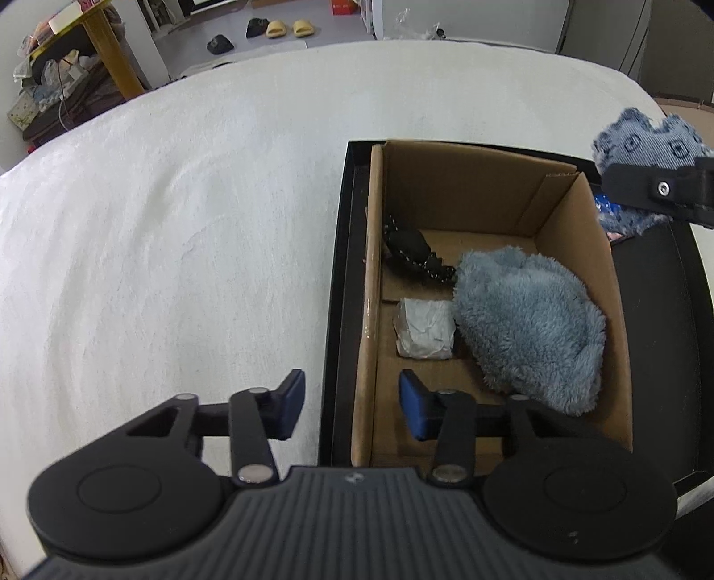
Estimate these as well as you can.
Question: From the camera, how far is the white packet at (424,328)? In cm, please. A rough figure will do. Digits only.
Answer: 22

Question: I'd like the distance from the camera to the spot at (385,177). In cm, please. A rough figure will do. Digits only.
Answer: 22

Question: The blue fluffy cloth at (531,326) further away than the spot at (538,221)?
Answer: No

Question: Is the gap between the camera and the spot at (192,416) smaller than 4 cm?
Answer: No

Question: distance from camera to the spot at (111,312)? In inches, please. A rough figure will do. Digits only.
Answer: 11

